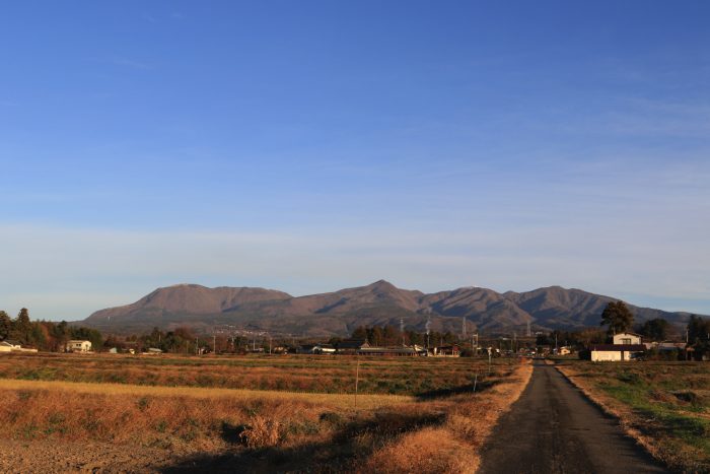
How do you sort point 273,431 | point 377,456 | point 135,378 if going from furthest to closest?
point 135,378, point 273,431, point 377,456

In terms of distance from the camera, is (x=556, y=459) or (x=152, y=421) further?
(x=152, y=421)

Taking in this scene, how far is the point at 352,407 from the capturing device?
35.8 metres

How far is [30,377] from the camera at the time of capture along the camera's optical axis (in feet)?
218

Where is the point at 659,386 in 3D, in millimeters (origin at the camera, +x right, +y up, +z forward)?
(27758, -13579, 59688)

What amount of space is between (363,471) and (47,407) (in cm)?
2149

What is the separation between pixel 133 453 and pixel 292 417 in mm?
6783

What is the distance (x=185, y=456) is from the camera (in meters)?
22.1

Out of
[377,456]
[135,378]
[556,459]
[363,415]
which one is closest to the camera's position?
[377,456]

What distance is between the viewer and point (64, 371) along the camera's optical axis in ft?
224

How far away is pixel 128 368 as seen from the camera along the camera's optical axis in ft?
240

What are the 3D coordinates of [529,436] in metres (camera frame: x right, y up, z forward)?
(6.04, -6.90, 22.64)

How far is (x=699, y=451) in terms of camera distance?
19.6 meters

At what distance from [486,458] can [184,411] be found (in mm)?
16105

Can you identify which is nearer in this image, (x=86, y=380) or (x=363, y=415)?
(x=363, y=415)

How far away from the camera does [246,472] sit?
760 inches

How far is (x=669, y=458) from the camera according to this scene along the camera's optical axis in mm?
18266

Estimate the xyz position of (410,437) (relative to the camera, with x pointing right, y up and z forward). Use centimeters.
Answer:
(148, -538, 1755)

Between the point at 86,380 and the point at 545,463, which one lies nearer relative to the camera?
the point at 545,463

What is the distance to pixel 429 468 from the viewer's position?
1480 cm

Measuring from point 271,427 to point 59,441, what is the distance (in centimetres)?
877

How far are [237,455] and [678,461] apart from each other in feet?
44.3

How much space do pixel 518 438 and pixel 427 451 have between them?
6.64m
